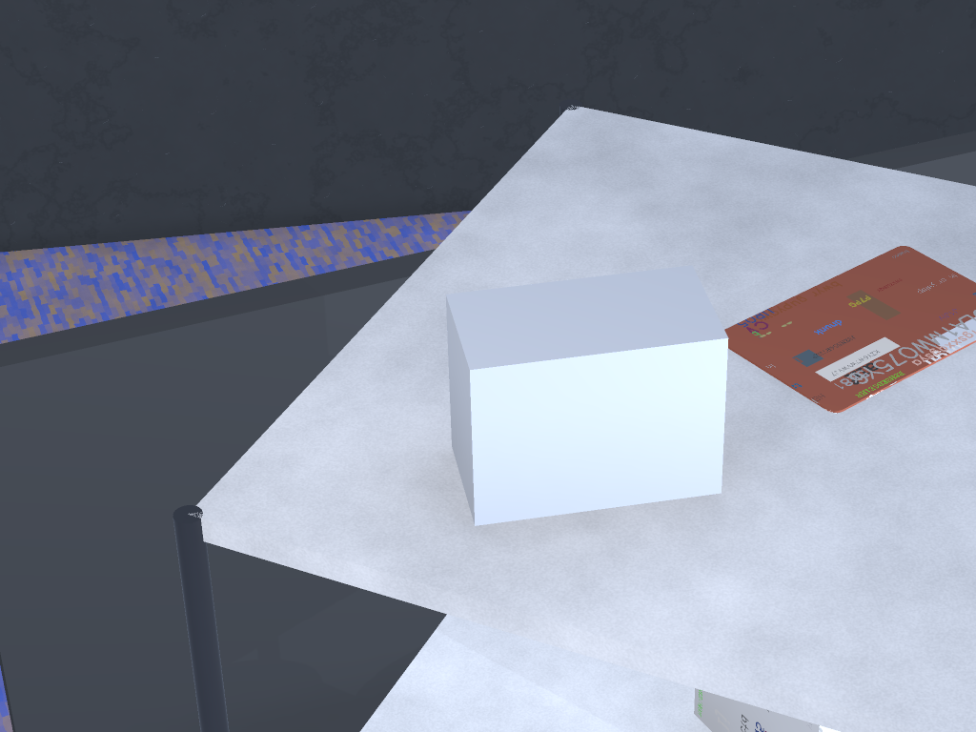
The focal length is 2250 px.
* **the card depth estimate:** 70.3 cm.
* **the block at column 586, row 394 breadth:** 7.9 cm.
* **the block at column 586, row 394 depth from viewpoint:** 60.9 cm.
